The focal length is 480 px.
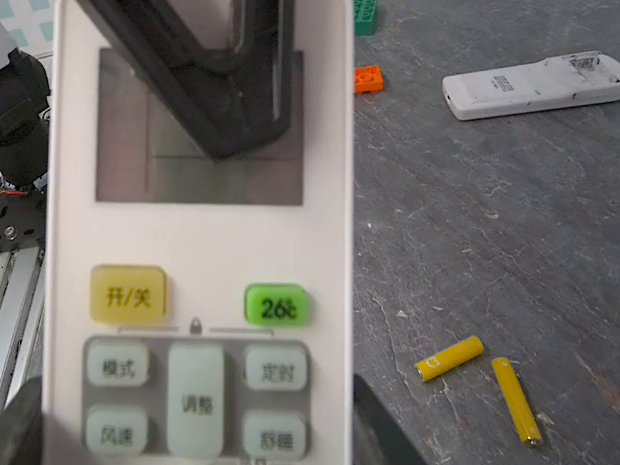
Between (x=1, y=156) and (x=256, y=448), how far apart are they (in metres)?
0.454

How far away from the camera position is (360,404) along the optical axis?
0.305ft

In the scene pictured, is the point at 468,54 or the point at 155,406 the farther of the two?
the point at 468,54

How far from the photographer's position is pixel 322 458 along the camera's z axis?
0.091m

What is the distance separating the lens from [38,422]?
0.081 m

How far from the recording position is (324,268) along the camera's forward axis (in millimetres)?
89

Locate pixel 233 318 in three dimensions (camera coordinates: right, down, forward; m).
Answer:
(-0.014, 0.014, 0.086)

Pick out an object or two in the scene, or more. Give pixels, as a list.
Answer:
- green brick [366,14]
- orange brick [366,78]

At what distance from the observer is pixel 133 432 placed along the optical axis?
0.264 feet

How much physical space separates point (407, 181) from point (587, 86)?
0.183 meters

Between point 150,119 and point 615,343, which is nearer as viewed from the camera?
point 150,119

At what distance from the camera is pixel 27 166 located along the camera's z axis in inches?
17.15

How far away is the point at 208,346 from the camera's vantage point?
8.5cm

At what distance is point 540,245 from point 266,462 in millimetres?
364

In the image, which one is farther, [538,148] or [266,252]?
[538,148]

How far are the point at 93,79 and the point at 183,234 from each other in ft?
0.100

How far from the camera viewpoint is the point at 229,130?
0.079m

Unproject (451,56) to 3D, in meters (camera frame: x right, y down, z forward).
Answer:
(0.153, -0.186, 0.564)
